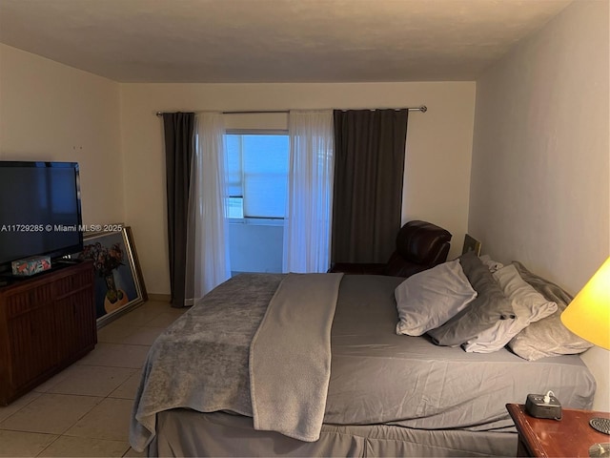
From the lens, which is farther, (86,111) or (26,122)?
(86,111)

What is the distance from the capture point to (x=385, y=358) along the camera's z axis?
2.01m

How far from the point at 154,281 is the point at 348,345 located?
334 centimetres

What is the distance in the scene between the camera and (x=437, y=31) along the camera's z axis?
2.70 meters

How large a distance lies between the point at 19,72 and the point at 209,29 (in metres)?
1.63

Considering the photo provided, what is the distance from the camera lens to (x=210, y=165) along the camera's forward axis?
446 cm

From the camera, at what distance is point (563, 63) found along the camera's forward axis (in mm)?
2268

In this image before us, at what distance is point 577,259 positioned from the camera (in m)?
2.05

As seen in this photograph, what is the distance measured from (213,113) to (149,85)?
0.77m

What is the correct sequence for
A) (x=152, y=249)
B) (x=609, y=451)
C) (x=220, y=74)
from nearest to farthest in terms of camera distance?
1. (x=609, y=451)
2. (x=220, y=74)
3. (x=152, y=249)

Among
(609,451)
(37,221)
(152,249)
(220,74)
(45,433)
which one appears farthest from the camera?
(152,249)

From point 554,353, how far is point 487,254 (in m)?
1.63

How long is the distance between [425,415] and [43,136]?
3.44m

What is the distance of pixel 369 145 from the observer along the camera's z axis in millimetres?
4266

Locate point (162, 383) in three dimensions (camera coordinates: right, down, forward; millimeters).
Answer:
(-667, 720, 2057)

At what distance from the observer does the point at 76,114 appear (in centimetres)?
393

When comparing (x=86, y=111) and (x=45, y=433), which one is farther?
(x=86, y=111)

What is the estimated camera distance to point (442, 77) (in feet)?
13.3

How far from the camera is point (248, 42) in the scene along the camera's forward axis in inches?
117

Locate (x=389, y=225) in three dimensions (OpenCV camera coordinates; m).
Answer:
(0.83, -0.03, 4.35)

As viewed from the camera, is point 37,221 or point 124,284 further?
point 124,284

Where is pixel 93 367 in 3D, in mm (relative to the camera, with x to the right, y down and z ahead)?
(-1568, 1030, 3264)

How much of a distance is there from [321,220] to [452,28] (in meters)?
2.22
